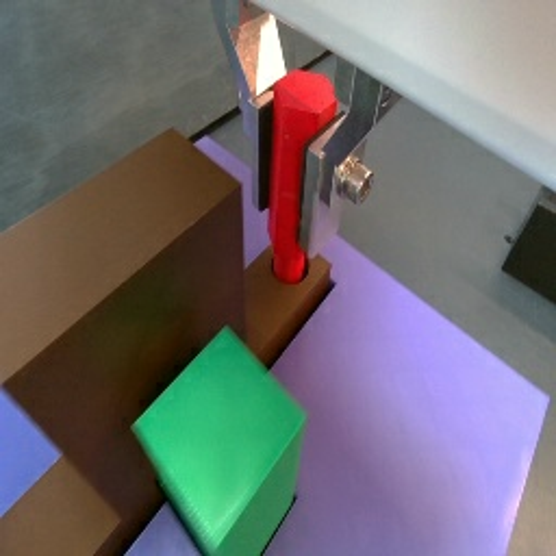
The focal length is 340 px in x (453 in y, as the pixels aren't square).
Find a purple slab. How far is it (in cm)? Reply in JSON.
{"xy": [422, 441], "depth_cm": 13.6}
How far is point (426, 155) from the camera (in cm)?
33.7
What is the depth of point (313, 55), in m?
0.432
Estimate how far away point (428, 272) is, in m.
0.256
